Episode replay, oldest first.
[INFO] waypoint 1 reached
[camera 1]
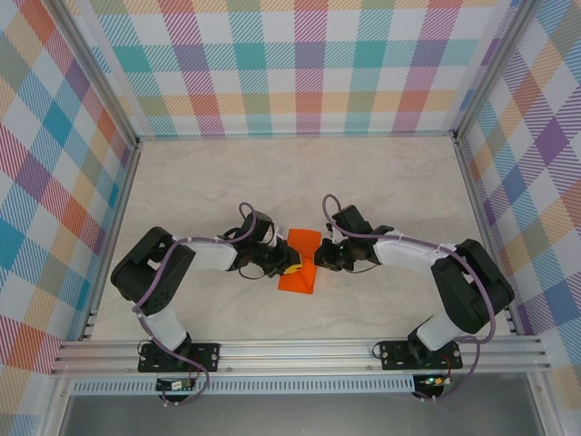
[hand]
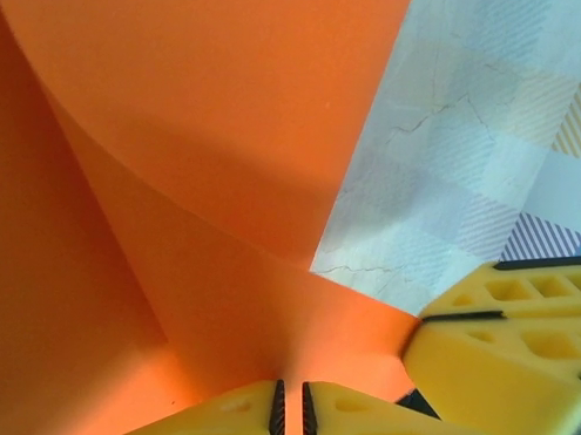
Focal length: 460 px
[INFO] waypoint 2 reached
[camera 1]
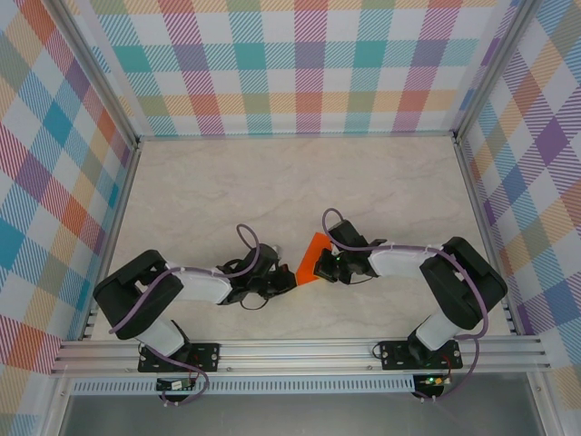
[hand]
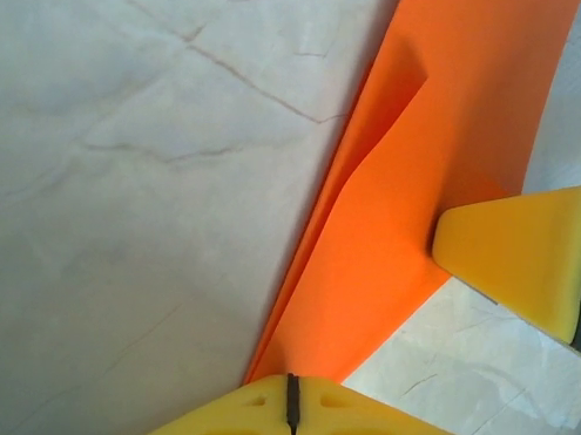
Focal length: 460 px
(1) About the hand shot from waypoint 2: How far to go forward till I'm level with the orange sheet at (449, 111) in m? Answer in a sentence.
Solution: I'd say 0.053m.
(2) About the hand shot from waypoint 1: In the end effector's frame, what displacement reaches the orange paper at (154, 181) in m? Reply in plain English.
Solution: To get to the orange paper at (154, 181): 0.022m left, 0.047m up and 0.002m forward.
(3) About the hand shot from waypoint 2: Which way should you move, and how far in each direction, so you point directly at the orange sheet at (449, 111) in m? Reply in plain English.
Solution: 0.041m right and 0.048m up to line up with the orange sheet at (449, 111).
